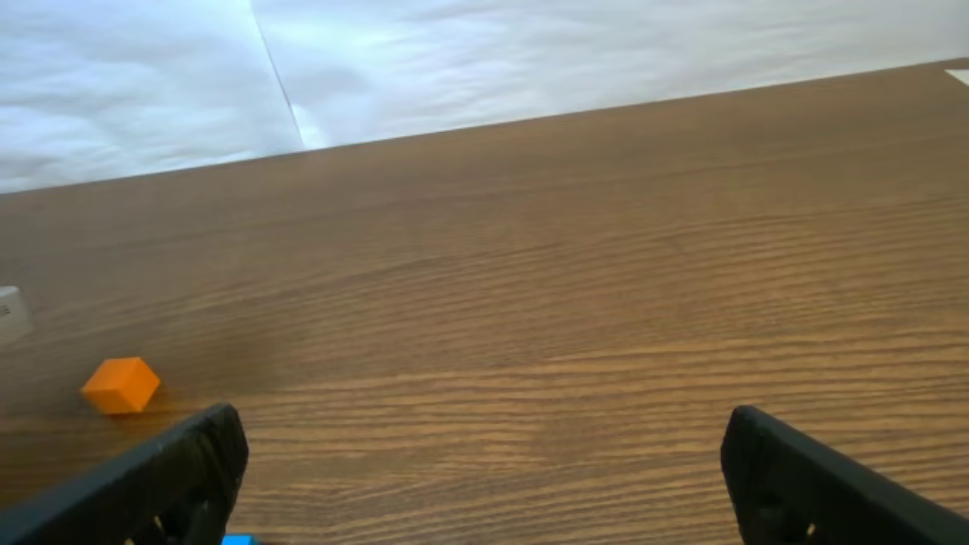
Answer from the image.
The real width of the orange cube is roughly 1.6 inches.
